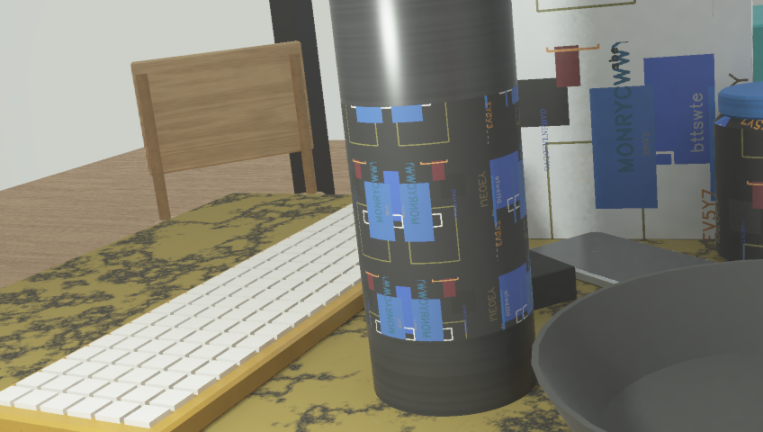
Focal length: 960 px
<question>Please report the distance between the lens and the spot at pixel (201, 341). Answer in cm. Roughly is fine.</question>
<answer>56</answer>
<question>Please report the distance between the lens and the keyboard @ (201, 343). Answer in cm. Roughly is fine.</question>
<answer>56</answer>
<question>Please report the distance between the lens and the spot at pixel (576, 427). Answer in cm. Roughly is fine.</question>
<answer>37</answer>
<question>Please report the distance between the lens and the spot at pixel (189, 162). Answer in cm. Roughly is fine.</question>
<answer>238</answer>
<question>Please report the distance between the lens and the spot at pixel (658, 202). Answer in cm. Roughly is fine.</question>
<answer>71</answer>
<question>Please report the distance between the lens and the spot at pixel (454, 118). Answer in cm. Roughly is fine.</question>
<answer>44</answer>
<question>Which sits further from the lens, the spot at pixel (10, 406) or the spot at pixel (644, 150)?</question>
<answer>spot at pixel (644, 150)</answer>
